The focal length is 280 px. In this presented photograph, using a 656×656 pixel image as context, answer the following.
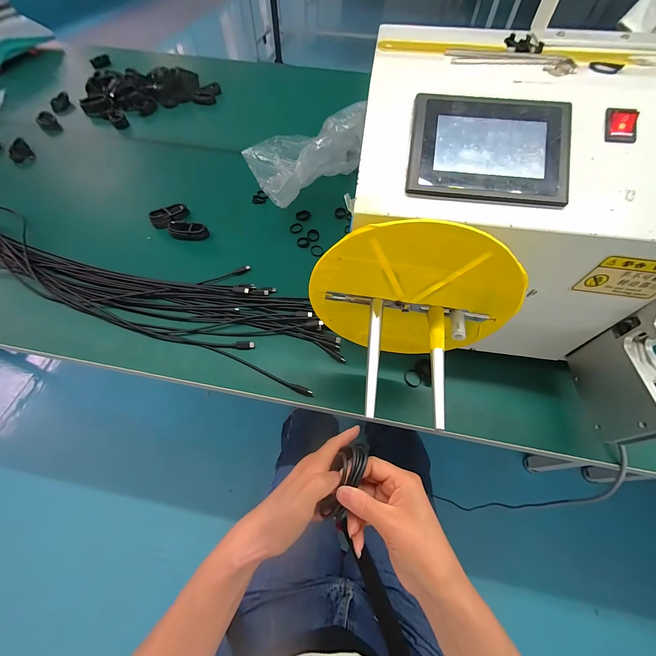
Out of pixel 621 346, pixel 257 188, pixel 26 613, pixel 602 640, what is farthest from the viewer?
pixel 26 613

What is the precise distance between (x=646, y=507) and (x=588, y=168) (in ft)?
4.201

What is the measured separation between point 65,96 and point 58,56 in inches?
17.49

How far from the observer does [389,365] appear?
41.6 cm

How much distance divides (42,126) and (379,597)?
4.084 ft

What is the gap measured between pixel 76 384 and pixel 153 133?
99.4cm

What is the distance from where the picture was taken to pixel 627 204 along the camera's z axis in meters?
0.245

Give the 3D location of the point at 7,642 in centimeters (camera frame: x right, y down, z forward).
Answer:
(-135.6, 133.1, 120.0)

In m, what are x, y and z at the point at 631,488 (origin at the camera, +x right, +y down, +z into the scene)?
(1.017, 0.538, 0.950)

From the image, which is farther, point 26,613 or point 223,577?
point 26,613

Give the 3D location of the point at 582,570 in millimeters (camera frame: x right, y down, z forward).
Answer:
(986, 941, 1099)

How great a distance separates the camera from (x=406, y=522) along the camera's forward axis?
0.235 meters

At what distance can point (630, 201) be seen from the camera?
0.245 meters

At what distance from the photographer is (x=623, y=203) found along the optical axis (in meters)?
0.246

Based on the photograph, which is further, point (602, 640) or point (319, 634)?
point (602, 640)

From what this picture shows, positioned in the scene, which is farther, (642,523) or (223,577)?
(642,523)

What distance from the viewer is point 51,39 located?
0.989 meters

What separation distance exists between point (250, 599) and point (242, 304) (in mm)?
429

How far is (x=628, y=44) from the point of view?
0.320 metres

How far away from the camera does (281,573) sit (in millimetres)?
419

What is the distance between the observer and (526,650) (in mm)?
1190

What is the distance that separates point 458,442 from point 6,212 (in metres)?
1.505

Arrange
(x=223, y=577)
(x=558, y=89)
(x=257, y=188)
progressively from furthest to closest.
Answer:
(x=257, y=188) > (x=558, y=89) > (x=223, y=577)
